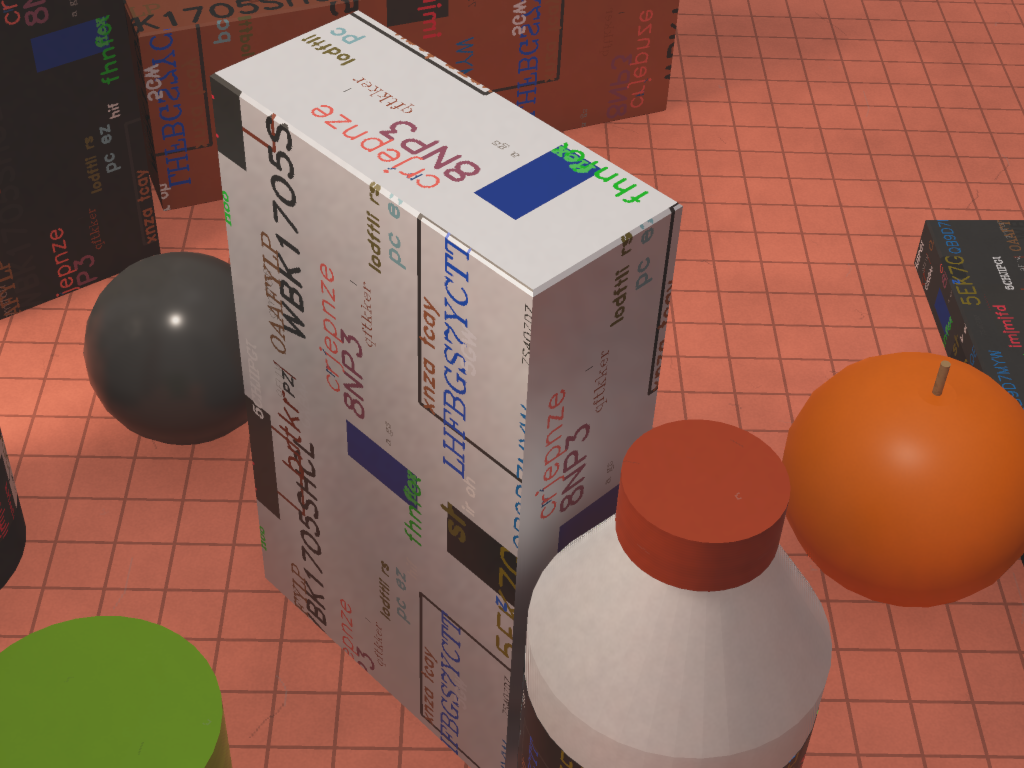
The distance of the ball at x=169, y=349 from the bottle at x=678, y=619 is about 0.204 m.
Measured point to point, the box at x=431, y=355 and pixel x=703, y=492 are 0.066 m apart.
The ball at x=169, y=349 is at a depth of 0.434 m.
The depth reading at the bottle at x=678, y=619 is 0.280 m.
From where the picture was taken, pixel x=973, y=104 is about 0.625 m away.
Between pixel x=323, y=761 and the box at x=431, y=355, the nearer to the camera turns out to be the box at x=431, y=355.
